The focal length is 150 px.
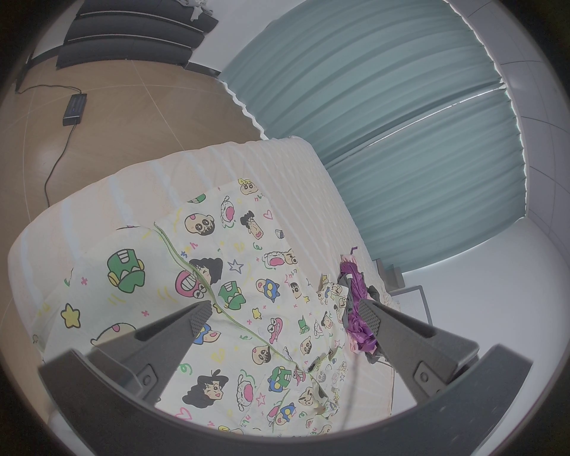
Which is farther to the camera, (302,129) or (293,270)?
(302,129)

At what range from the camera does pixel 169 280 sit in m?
0.155

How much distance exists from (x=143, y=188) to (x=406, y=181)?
71.34 inches

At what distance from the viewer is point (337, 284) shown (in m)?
0.502

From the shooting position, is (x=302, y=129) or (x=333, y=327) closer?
(x=333, y=327)

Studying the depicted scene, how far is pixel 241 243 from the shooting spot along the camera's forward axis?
0.916 ft

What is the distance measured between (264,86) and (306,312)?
6.231ft

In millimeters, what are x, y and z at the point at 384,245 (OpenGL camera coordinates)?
(1240, -221, -1705)

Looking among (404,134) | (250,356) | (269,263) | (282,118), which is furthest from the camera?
(282,118)

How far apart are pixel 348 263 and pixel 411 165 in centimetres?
130.8

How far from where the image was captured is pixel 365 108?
3.482 feet

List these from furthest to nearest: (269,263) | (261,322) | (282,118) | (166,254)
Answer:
(282,118) > (269,263) > (261,322) > (166,254)

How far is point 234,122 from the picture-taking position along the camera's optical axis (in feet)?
3.958

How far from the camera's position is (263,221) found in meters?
0.340

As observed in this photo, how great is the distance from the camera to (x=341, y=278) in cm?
56.2

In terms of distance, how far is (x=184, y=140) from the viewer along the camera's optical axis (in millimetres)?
723

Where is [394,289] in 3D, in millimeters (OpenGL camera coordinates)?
(1423, -797, -1645)

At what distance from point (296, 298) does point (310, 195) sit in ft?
1.527

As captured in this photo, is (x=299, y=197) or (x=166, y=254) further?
(x=299, y=197)

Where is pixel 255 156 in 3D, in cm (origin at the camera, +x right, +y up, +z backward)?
(-8.6, 21.5, -43.8)

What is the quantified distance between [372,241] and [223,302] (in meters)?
1.927

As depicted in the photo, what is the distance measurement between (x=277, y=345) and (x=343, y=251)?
600mm

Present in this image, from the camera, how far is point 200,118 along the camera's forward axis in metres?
0.883
